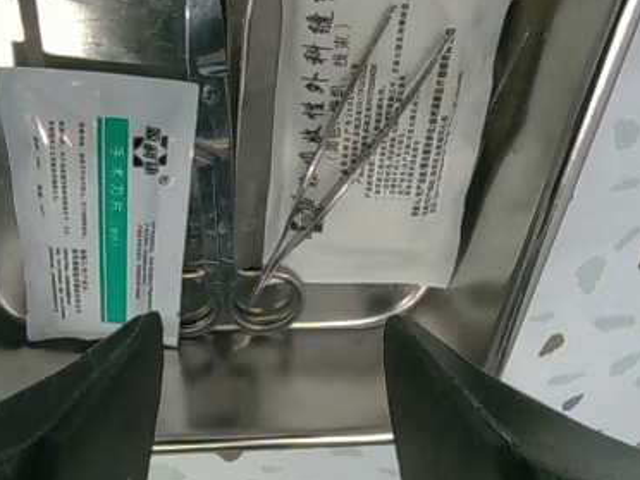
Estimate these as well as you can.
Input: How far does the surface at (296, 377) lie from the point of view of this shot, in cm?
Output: 22.1
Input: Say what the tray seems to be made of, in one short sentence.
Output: The tray seems to be made of shiny metal, probably stainless steel.
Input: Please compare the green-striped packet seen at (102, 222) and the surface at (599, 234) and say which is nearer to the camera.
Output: green-striped packet seen at (102, 222)
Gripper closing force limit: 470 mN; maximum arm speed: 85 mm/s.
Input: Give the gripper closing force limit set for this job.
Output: 470 mN
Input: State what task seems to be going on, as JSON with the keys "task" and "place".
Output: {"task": "picking up or sorting surgical tools and packets", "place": "metal tray"}
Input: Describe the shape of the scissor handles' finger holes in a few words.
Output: Round rings
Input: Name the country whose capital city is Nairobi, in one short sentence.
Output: Nairobi is the capital of Kenya.
